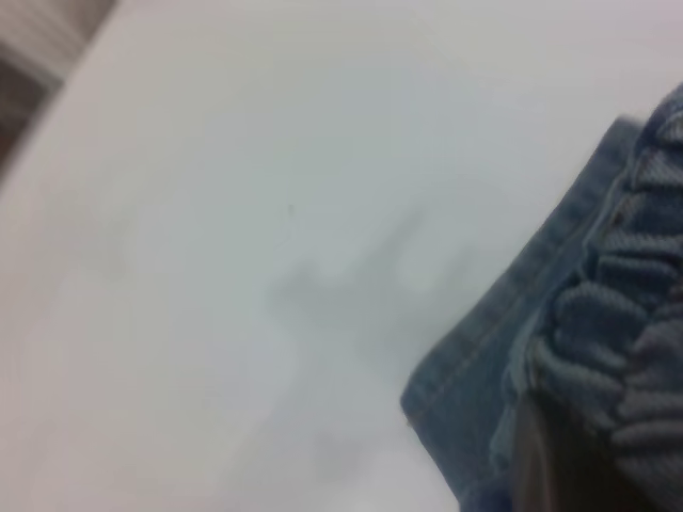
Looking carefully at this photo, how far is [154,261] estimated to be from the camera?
48.6 cm

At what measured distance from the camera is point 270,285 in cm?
40.9

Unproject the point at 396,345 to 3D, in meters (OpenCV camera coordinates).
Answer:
(0.032, 0.044, 0.341)

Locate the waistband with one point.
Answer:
[623,353]

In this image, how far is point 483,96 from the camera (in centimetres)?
37.3

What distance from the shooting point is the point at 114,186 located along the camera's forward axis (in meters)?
0.56

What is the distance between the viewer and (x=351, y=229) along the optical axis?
38.9 cm

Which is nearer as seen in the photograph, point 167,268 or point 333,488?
point 333,488

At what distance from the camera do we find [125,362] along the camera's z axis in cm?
46.0

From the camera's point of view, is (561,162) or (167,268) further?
(167,268)

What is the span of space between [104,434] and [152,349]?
65mm

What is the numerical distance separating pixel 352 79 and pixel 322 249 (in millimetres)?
130

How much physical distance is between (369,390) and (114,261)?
0.881 feet

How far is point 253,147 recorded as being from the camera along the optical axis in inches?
18.54

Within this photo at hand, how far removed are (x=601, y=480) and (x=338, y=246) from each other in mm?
304

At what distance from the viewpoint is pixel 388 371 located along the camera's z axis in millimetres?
338

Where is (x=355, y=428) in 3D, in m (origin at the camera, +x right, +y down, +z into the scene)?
(0.010, 0.086, 0.337)

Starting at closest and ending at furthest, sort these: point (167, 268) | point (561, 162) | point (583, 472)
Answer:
1. point (583, 472)
2. point (561, 162)
3. point (167, 268)
